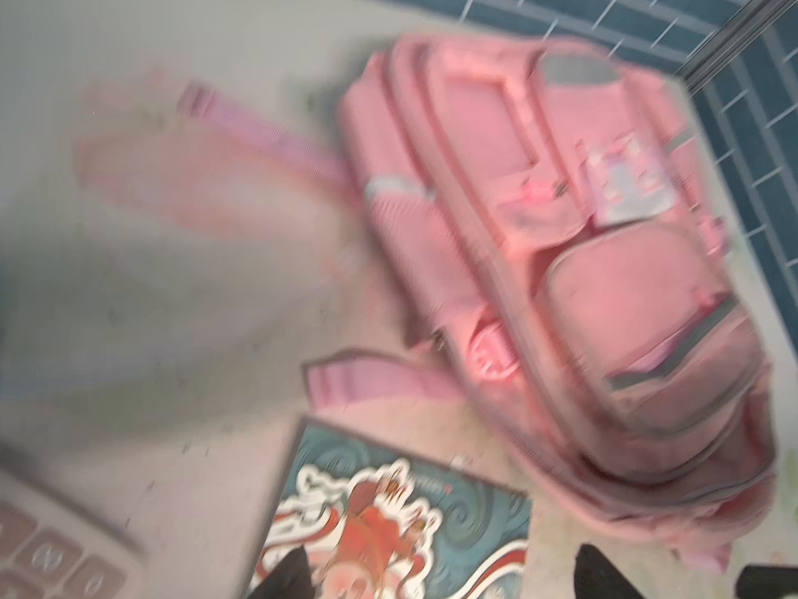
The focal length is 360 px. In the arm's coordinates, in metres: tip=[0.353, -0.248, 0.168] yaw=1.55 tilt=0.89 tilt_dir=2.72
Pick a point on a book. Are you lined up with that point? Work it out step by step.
Book: at (411, 533)
Spot straight below the gripper: (338, 511)
Offset right in the picture ≈ 0.047 m
Offset up in the picture ≈ -0.014 m
Picture right, in the arm's axes = (cos(yaw), sin(yaw)) = (cos(1.55), sin(1.55)) = (0.021, 1.000)
Picture up, in the arm's axes = (-sin(yaw), cos(yaw)) = (-1.000, 0.021)
Move = offset right × picture right + offset up × picture up = 0.047 × (0.021, 1.000) + (-0.014) × (-1.000, 0.021) = (0.015, 0.047) m
Target = tip + move = (0.353, -0.248) + (0.015, 0.047) = (0.368, -0.201) m
Distance to move = √(0.015² + 0.047²) = 0.049 m
Lined up (within 0.02 m)? 0.049 ≥ 0.02, so no
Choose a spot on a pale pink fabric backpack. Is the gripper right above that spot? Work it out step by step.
Pale pink fabric backpack: at (523, 149)
Spot straight below the gripper: (338, 511)
Offset right in the picture ≈ 0.113 m
Offset up in the picture ≈ 0.249 m
Picture right, in the arm's axes = (cos(yaw), sin(yaw)) = (cos(1.55), sin(1.55)) = (0.021, 1.000)
Picture up, in the arm's axes = (-sin(yaw), cos(yaw)) = (-1.000, 0.021)
Move = offset right × picture right + offset up × picture up = 0.113 × (0.021, 1.000) + 0.249 × (-1.000, 0.021) = (-0.247, 0.118) m
Target = tip + move = (0.353, -0.248) + (-0.247, 0.118) = (0.106, -0.130) m
Distance to move = √((-0.247)² + 0.118²) = 0.274 m
Lined up (within 0.02 m)? 0.274 ≥ 0.02, so no
